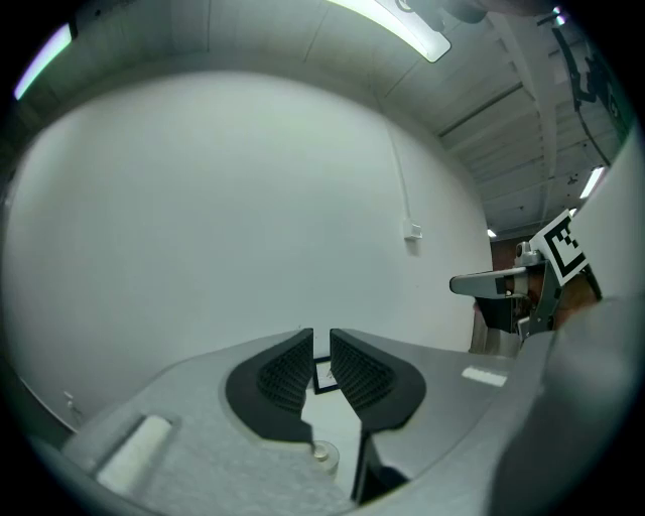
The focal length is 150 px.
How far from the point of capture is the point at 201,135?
368mm

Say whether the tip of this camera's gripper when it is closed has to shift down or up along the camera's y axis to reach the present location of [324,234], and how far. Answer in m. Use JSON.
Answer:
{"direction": "up", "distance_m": 0.128}

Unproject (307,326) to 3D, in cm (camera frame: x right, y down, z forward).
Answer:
(-4.7, 21.6, 44.6)

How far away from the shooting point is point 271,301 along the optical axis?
418mm

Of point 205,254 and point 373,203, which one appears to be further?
point 373,203

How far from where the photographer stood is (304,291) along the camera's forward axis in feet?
1.505

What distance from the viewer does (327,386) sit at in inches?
15.59

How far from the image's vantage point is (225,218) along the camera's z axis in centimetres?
39.3

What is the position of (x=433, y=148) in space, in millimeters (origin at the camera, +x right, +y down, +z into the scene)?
(1018, -995, 1038)

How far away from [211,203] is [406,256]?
78.2cm

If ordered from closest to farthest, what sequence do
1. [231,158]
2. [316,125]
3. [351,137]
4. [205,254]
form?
[205,254] → [231,158] → [316,125] → [351,137]

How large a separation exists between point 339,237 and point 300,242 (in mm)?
139

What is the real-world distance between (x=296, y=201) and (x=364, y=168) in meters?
0.374

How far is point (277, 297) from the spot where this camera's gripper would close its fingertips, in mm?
352

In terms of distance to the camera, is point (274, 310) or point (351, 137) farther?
point (351, 137)

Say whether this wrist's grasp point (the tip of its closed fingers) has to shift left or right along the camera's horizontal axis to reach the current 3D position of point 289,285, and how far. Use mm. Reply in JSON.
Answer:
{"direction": "left", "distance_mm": 108}

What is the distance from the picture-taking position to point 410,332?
60.6cm

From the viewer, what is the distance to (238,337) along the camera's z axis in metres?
0.368

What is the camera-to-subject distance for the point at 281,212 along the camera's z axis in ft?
1.511

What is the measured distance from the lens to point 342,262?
519 mm

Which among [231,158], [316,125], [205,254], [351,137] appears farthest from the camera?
[351,137]

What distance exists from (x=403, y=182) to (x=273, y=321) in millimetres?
882

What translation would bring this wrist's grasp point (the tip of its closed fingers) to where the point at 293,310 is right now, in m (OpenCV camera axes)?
(-0.096, 0.111, 0.328)

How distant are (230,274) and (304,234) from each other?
0.253m

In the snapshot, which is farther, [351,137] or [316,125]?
[351,137]

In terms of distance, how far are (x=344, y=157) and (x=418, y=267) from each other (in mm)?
619

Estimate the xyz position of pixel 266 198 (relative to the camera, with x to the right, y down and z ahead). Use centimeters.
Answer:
(-17.8, -18.5, 44.7)
